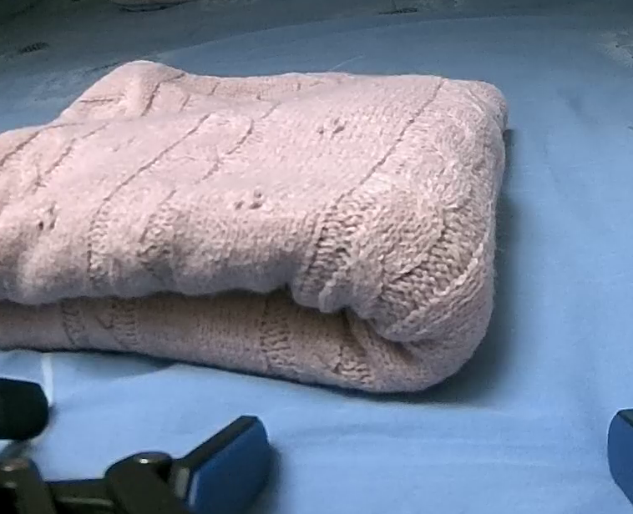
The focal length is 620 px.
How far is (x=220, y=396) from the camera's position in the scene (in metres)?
0.174

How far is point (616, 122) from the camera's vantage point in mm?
312

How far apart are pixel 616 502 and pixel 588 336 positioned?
62 mm

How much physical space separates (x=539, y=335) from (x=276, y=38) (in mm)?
543

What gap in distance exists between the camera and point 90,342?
7.63 inches

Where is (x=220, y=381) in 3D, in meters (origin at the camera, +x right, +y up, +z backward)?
(-0.029, -0.036, -0.179)

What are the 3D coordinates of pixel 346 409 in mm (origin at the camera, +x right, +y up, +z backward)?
(7, -40, -162)

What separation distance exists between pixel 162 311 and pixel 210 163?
47mm

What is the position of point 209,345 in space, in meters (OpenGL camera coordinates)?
(-0.031, -0.025, -0.176)

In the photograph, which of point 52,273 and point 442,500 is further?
point 52,273

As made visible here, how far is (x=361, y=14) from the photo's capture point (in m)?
0.735

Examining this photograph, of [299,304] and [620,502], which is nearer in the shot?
[620,502]

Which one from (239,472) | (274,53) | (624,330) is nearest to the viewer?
(239,472)

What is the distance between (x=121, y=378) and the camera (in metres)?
0.190

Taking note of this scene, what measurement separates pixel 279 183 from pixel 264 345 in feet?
0.144

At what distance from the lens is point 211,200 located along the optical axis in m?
0.166

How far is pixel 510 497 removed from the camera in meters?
0.129

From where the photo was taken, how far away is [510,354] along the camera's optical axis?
0.171m

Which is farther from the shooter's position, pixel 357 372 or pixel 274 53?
pixel 274 53

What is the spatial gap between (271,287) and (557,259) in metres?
0.107

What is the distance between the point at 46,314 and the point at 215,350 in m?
0.066

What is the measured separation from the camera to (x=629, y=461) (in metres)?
0.114

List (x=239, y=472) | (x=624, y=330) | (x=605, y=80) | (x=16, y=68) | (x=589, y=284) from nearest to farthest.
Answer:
1. (x=239, y=472)
2. (x=624, y=330)
3. (x=589, y=284)
4. (x=605, y=80)
5. (x=16, y=68)
